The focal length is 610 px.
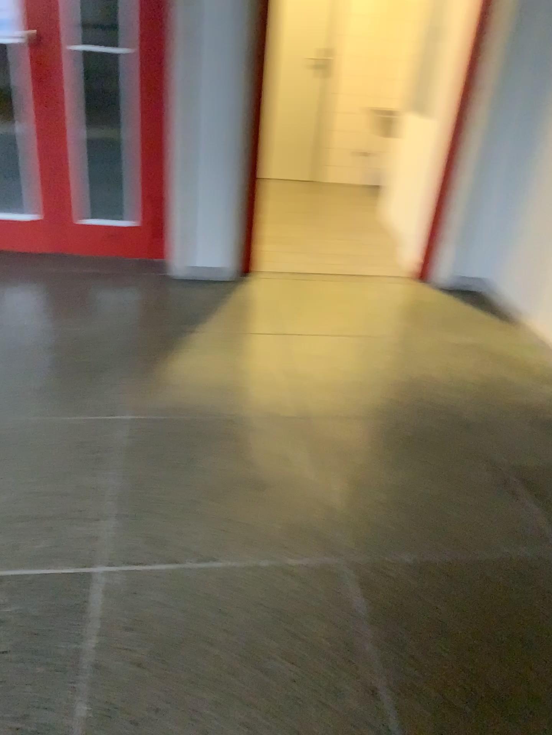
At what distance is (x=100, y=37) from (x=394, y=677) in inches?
120

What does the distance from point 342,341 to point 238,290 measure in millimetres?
732

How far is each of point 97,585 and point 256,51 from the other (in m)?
2.45

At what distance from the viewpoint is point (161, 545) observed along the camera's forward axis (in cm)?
170

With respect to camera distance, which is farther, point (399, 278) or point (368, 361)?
point (399, 278)

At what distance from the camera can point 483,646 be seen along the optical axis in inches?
59.6

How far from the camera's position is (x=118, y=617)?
58.8 inches

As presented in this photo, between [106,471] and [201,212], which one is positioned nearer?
[106,471]

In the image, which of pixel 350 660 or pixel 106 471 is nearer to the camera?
pixel 350 660

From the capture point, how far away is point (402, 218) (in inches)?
169

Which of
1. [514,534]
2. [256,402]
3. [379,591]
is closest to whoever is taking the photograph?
[379,591]

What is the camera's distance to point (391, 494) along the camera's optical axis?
1.98 meters

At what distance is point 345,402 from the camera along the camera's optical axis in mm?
2441

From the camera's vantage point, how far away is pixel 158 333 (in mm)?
2791

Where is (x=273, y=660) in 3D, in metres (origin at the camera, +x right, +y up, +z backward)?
(0.00, -0.71, -1.43)

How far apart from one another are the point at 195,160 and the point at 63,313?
101 centimetres

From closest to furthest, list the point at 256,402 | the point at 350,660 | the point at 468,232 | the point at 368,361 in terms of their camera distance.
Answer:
the point at 350,660 < the point at 256,402 < the point at 368,361 < the point at 468,232

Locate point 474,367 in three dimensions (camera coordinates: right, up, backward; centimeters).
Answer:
(92, -4, -281)

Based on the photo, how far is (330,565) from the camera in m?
1.70

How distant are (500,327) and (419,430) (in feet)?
3.97

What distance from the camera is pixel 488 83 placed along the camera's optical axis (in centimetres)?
310

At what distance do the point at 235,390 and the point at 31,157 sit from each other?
182cm

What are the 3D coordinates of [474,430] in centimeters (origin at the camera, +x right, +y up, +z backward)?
(77, -27, -234)
